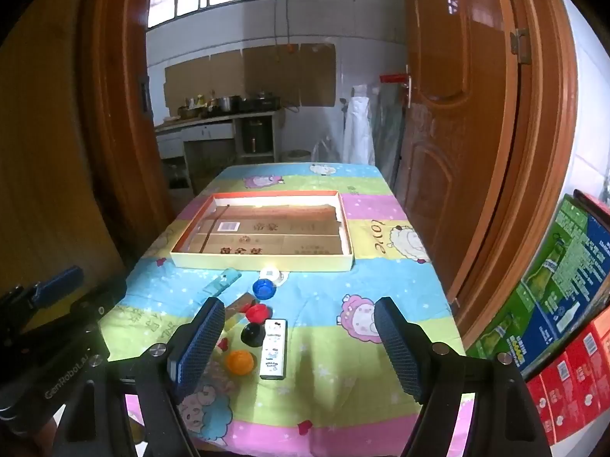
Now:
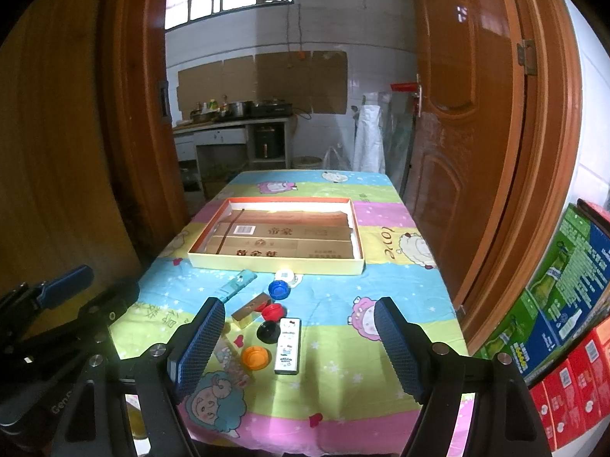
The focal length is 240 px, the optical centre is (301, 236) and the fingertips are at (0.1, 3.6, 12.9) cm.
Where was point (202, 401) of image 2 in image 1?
[186, 408]
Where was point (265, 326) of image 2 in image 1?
[250, 328]
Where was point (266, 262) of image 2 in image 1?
[250, 259]
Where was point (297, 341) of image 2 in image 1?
[283, 344]
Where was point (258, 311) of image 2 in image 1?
[242, 312]
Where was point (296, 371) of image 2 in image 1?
[282, 376]
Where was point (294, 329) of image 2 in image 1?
[279, 331]
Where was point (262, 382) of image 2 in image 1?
[248, 388]
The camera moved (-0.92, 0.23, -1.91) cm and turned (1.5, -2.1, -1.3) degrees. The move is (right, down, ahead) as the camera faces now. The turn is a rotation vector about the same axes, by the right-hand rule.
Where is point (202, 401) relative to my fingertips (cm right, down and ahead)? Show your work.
In image 1: (186, 408)
Lens distortion: too large to triangulate
Depth by eye: about 20.6 cm
Right of the camera: about -11.2 cm
Down from the camera: about 18.6 cm
From the fingertips = (right, down, depth) - fingertips = (-11.2, 18.6, 20.6) - (0.1, 3.6, 12.9) = (-11.3, 15.0, 7.7) cm
Would closing now pinch that exact spot? no
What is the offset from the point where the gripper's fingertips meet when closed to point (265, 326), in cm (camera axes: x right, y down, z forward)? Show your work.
In image 1: (250, 328)
Lens distortion: small
Without the rotation = (250, 328) rotated by (-1.5, 2.1, 1.3) degrees = (257, 333)
Disparity in x = 257 - 265 = -8 px, too small to triangulate
Depth by eye: about 28.6 cm
Right of the camera: about -4.5 cm
Down from the camera: about 11.4 cm
From the fingertips = (right, down, depth) - fingertips = (-4.5, 11.4, 28.6) - (0.1, 3.6, 12.9) = (-4.6, 7.8, 15.7) cm
Would closing now pinch that exact spot? no
